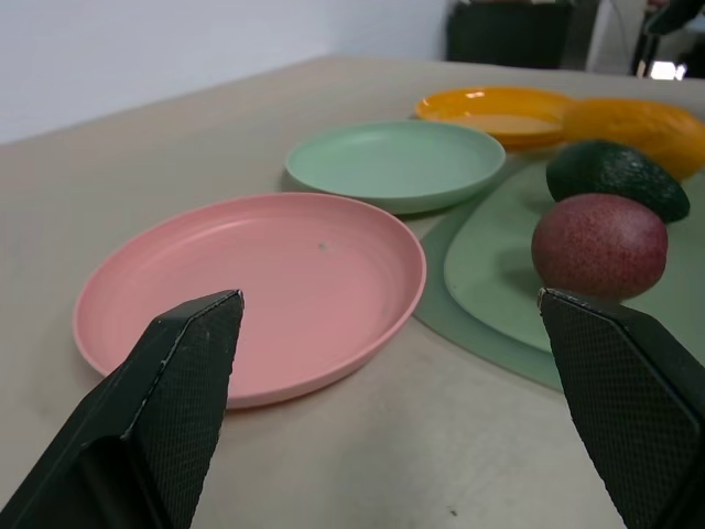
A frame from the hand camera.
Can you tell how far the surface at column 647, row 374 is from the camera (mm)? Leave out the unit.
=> 65
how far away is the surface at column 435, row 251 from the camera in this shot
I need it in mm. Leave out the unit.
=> 286
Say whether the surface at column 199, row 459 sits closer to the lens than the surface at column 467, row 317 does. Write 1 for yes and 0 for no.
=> 1
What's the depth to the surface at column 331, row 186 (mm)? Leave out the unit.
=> 370
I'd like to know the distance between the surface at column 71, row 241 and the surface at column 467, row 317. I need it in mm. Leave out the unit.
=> 294
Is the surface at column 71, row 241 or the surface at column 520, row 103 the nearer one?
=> surface at column 71, row 241
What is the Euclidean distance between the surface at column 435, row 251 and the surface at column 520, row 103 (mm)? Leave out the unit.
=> 344
